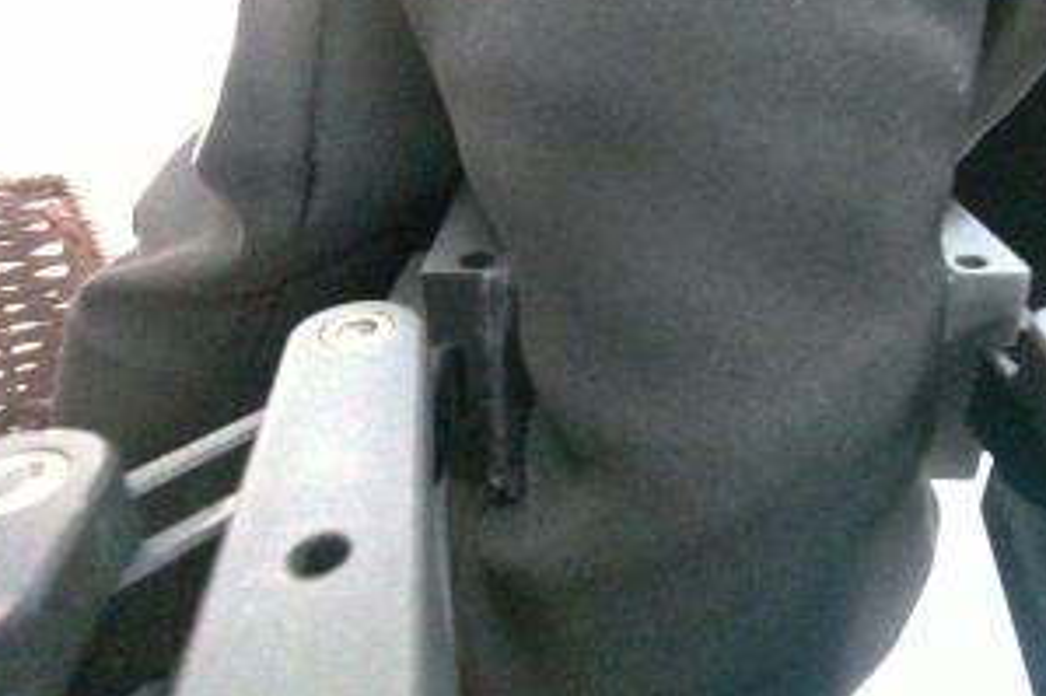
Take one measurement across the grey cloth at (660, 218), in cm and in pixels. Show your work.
True size ≈ 8.9 cm
Edges: (237, 56), (939, 326)
Size in pixels = √((939 − 237)² + (326 − 56)²) = 752 px
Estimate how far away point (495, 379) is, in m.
0.085
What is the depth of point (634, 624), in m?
0.082
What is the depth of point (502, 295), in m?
0.084
